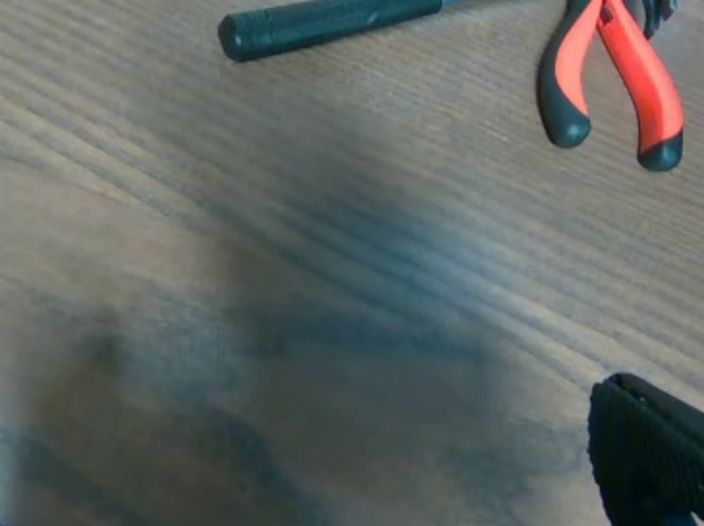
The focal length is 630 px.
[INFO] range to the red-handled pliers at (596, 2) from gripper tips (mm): 221
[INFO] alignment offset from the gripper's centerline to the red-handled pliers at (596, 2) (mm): 122 to the right and 29 up
